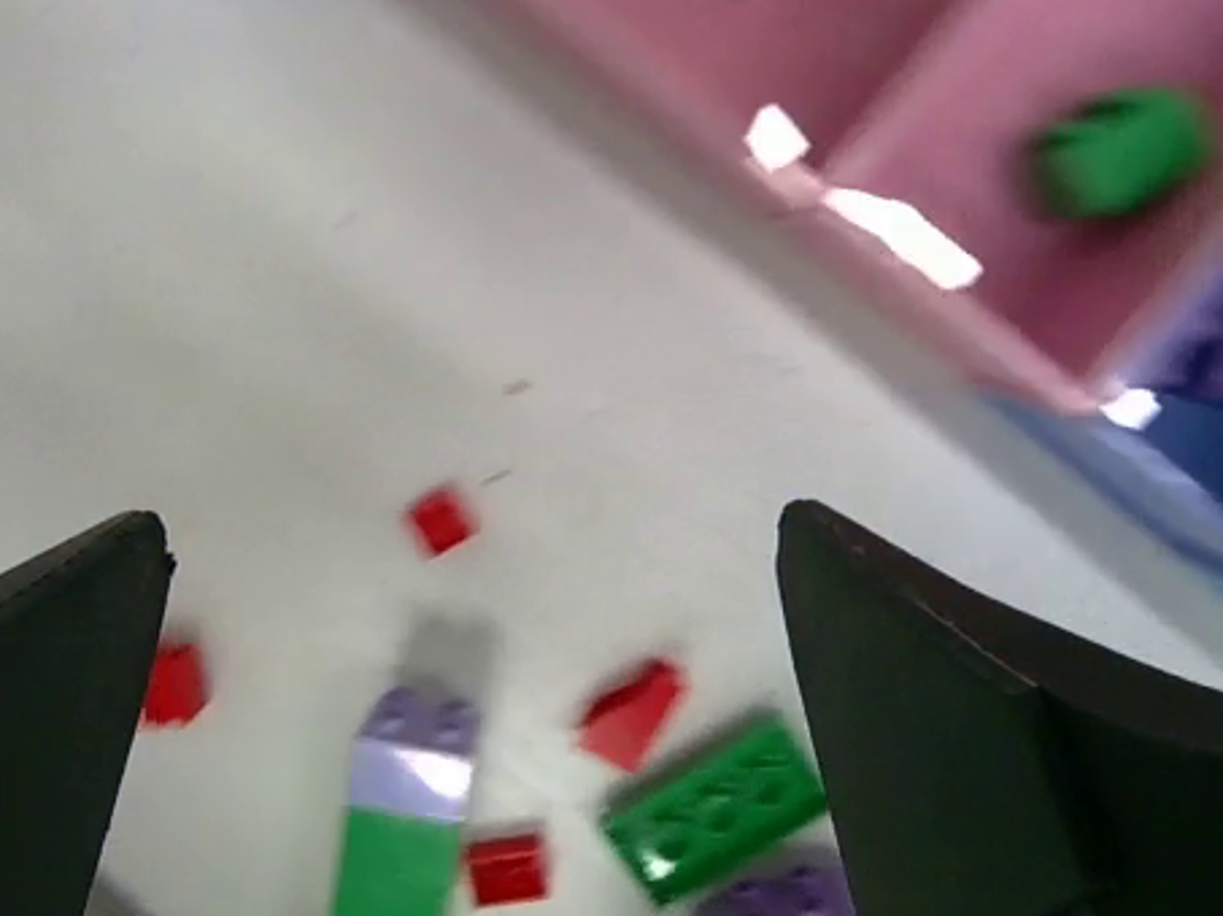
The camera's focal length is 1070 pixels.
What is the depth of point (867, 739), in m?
0.111
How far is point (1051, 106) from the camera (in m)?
0.293
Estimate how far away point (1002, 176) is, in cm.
29.6
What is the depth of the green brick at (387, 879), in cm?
28.9
